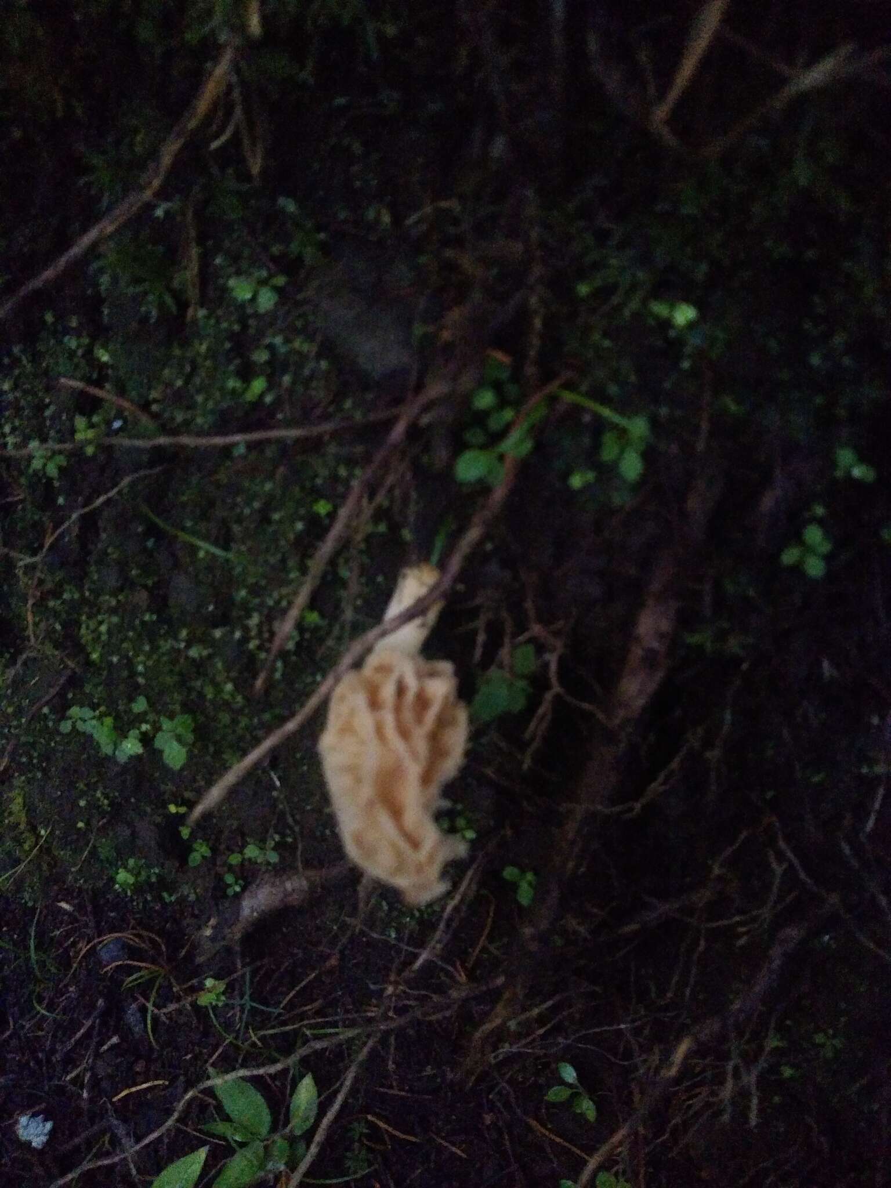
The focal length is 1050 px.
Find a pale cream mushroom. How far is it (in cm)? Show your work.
Pixel: (397, 753)
Endpoints: (404, 571), (404, 898)
Apparent span = 898 − 571 = 327 px
Actual span ≈ 8.8 cm
Distance = focal length × actual span / apparent span = 1050 × 8.8 / 327 = 28.3 cm
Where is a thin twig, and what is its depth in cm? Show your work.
Pixel: (381, 629)
Endpoints: (192, 821), (563, 379)
Apparent span = √((563 − 192)² + (821 − 379)²) = 577 px
Actual span ≈ 16.1 cm
Distance = focal length × actual span / apparent span = 1050 × 16.1 / 577 = 29.3 cm
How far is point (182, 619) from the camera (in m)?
0.351
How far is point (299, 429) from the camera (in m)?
0.311
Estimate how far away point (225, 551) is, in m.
0.338
